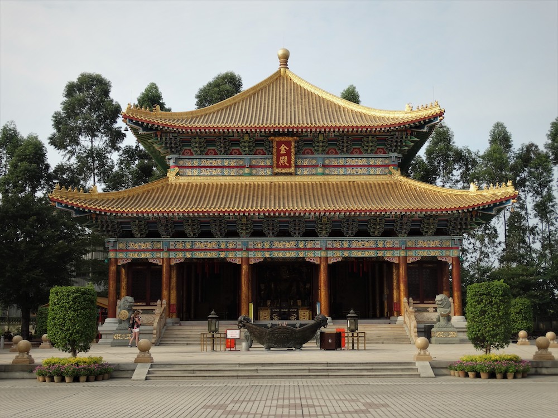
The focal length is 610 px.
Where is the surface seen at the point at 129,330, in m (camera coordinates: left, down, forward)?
(6.83, 5.58, 28.00)

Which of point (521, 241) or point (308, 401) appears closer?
point (308, 401)

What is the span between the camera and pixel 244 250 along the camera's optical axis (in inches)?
1173

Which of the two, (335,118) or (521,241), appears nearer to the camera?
(335,118)

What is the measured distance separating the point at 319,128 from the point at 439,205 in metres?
7.07

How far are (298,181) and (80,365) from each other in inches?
694

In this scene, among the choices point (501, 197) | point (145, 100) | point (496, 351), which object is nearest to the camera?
point (496, 351)

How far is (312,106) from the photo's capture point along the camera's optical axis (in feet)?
114

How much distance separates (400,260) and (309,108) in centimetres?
1034

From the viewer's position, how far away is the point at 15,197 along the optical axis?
39.3 metres

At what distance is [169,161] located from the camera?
32562mm

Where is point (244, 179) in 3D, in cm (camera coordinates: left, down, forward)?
(179, -156, 3192)

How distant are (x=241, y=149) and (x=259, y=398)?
807 inches

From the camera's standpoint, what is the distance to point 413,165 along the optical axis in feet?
164

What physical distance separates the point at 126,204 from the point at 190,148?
17.1 feet

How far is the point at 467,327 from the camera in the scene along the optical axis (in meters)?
17.5

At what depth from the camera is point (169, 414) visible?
11.5m

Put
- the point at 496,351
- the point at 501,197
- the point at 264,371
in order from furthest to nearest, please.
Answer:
the point at 501,197, the point at 496,351, the point at 264,371

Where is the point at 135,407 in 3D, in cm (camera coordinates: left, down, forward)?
(286, 398, 1224)

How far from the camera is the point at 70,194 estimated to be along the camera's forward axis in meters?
28.1

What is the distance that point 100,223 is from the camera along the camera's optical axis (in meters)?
29.4

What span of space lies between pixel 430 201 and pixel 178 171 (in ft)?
42.6

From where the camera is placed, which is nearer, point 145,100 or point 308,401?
point 308,401
